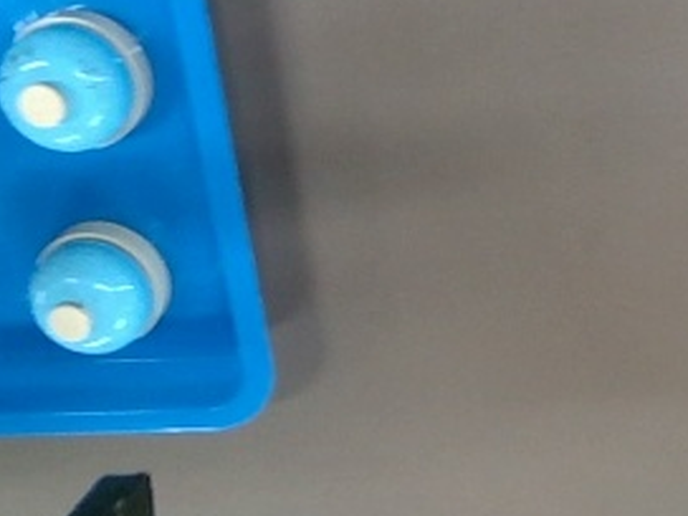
Along the camera's viewing axis, point (456, 92) is 44 cm out.
Out of point (676, 206) and point (317, 373), the one further from the camera is point (317, 373).
Point (676, 206) and point (317, 373) sit about 21 cm from each other.
The distance between the lens and point (365, 484) is 56 cm.
Seen from the camera, point (302, 292) lies at a depth of 51 cm.
The camera is separated from point (400, 393) by 53 cm.
